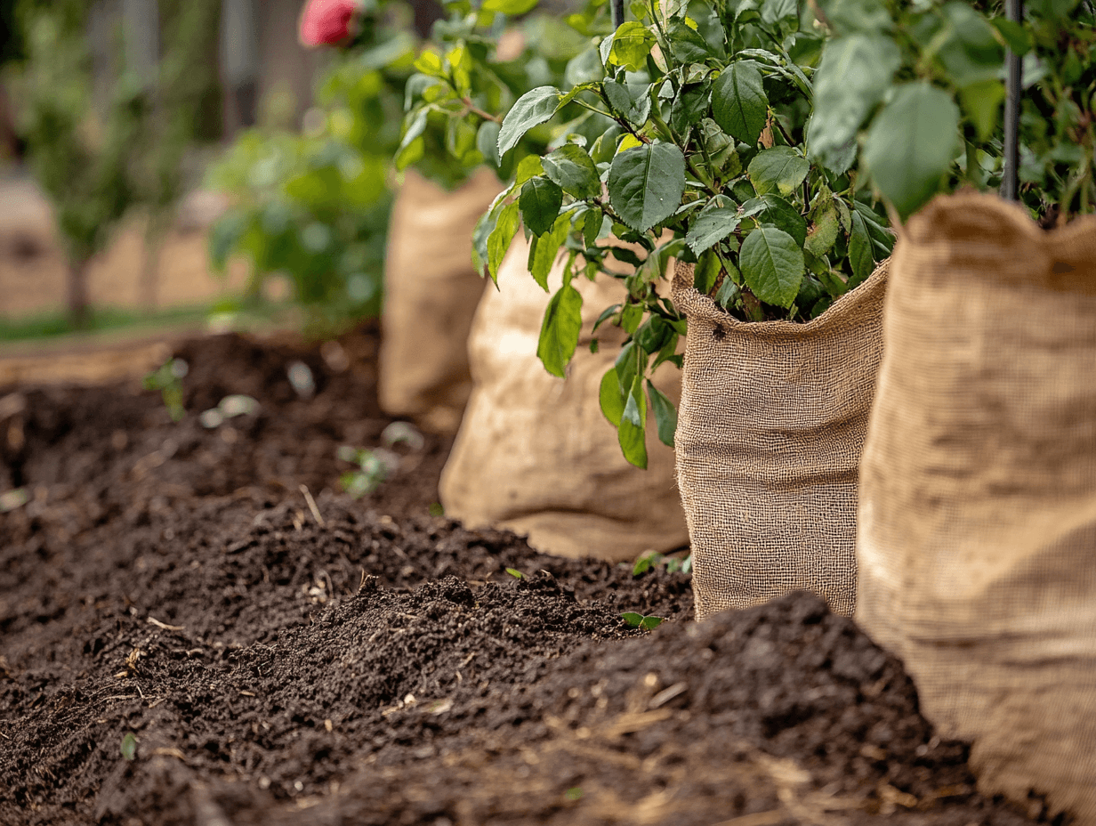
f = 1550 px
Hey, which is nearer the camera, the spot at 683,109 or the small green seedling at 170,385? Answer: The spot at 683,109
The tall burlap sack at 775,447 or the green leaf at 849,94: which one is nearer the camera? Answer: The green leaf
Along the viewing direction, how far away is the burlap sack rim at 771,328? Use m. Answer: 1.66 m
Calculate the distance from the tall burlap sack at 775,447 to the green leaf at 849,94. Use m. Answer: 0.47 m
